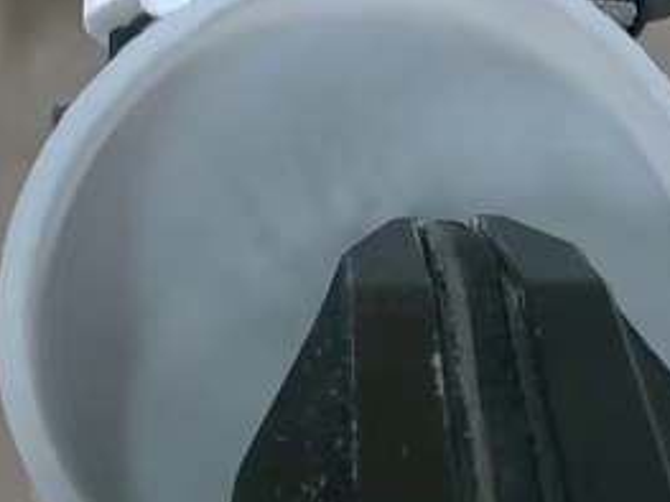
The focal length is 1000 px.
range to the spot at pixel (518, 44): 9.7 cm.
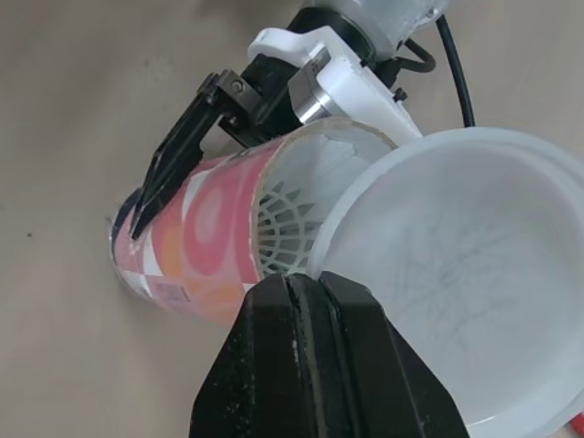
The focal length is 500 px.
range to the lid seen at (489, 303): 11.9 cm.
